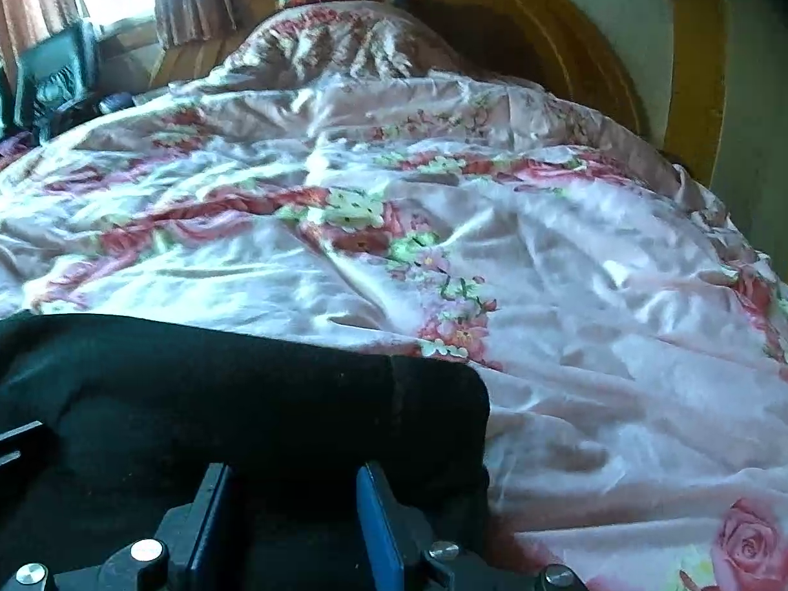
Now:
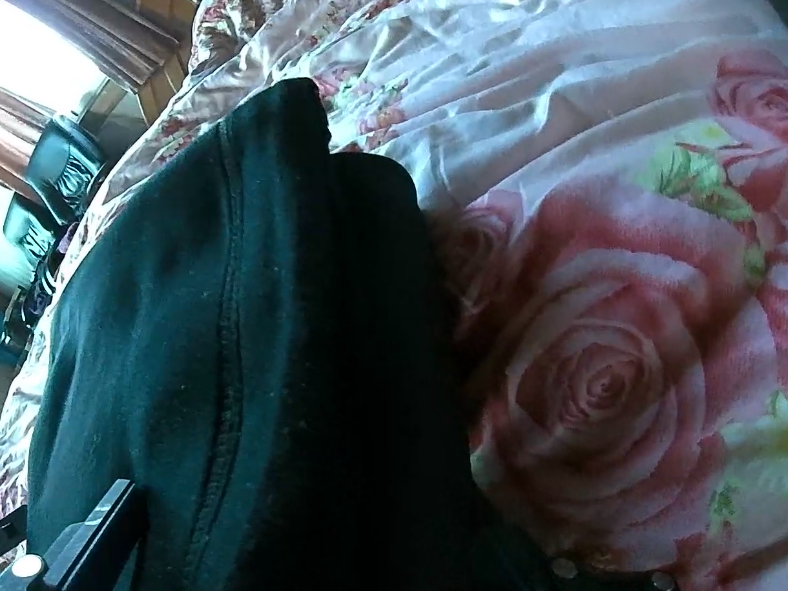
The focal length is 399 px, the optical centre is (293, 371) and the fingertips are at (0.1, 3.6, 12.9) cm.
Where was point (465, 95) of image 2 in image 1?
[554, 385]
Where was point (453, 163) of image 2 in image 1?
[518, 483]
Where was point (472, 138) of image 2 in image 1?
[546, 460]
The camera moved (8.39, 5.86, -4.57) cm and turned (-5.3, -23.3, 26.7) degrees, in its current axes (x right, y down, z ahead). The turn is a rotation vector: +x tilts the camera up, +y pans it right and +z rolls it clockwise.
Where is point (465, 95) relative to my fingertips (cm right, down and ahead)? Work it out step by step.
In image 1: (554, 385)
Lens distortion: large, but it mostly cancels out here
With the camera's turn undone = (554, 385) rotated by (5.3, 23.3, -26.7) degrees = (848, 114)
Disparity in x = 848 − 465 = 383 px
Pixels from centre = 848 − 293 = 555 px
Depth = (focal length × move right − pixels from centre × move ahead) ÷ disparity = (399 × 8.39 − 555 × (-4.57)) ÷ 383 = (3347.61 − (-2536.35)) ÷ 383 = 5883.96 ÷ 383 = 15.4 cm
Right of the camera ≈ 8.8 cm
Down from the camera ≈ -14.2 cm
Offset = (right, down, depth) − fingertips = (8.8, -14.2, 15.4) − (0.1, 3.6, 12.9) = (8.7, -17.8, 2.5) cm
Would closing now pinch that exact spot? no
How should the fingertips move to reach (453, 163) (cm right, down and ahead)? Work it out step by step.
In image 1: (518, 483)
Lens distortion: too large to triangulate
Estimated depth ≈ 13.7 cm
Right of the camera ≈ 6.5 cm
Down from the camera ≈ -8.5 cm
Offset = (right, down, depth) − fingertips = (6.5, -8.5, 13.7) − (0.1, 3.6, 12.9) = (6.4, -12.1, 0.8) cm
Would closing now pinch that exact spot? no
